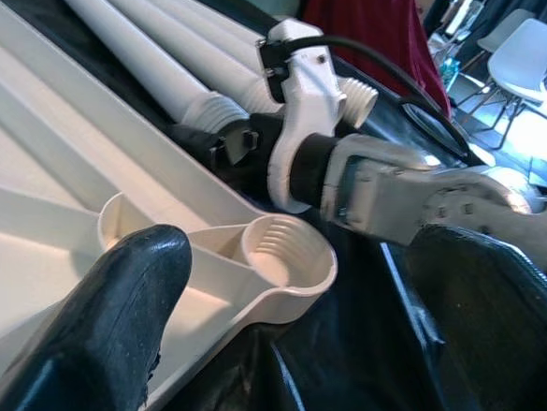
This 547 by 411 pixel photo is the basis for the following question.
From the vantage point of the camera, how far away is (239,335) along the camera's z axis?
180mm

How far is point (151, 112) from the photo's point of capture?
0.932 feet

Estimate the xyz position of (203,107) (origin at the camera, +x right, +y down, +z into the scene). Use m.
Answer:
(-0.051, -0.072, 0.277)

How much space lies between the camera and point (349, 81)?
1.230ft

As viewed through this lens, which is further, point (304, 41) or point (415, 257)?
point (304, 41)

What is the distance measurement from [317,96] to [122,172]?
12.6 cm

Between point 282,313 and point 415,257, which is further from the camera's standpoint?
point 282,313

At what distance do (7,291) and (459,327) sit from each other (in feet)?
0.550

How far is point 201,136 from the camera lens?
0.265 metres

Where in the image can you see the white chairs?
(525, 57)

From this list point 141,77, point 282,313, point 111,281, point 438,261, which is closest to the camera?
point 111,281

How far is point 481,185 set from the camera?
0.575 feet

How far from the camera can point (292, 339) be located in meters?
0.186

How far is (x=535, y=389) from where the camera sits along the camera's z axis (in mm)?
61

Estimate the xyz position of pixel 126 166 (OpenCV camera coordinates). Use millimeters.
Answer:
(-87, -23, 223)

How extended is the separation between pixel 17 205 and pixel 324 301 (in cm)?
16.4

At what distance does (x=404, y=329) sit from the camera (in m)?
0.207

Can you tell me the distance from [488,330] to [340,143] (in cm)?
16.4
